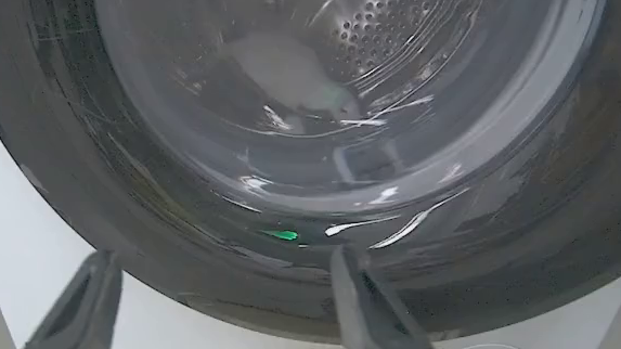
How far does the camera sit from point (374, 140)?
Around 45.2 centimetres.
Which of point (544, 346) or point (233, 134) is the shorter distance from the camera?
That's point (233, 134).
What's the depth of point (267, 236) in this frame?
It's roughly 42.8 centimetres from the lens.
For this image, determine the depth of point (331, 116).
About 45.1 centimetres.
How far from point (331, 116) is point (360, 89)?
About 3.1 centimetres apart.
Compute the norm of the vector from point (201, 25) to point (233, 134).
Approximately 9.0 centimetres.
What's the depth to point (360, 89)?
44.4 centimetres from the camera.
